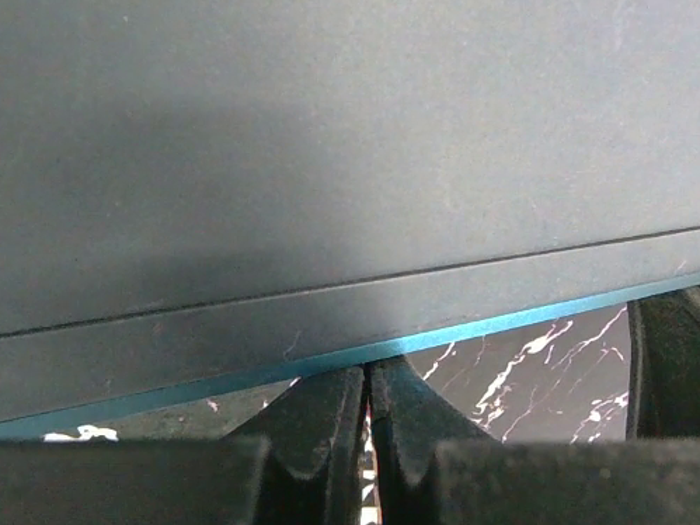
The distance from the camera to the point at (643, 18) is 8.7 cm.
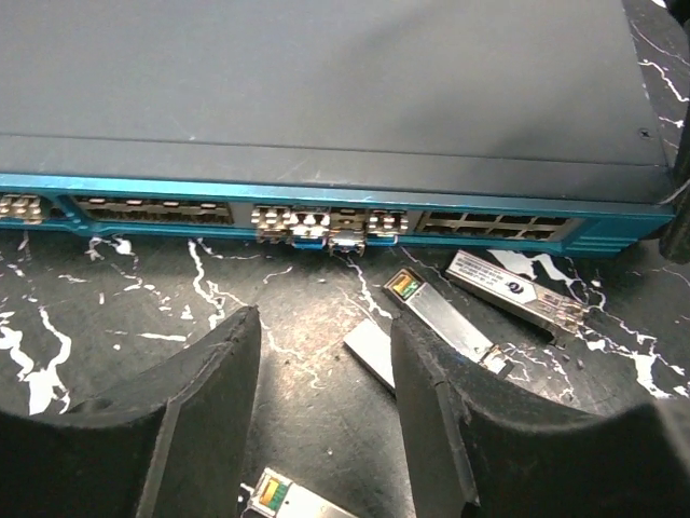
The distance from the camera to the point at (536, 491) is 5.4 cm.
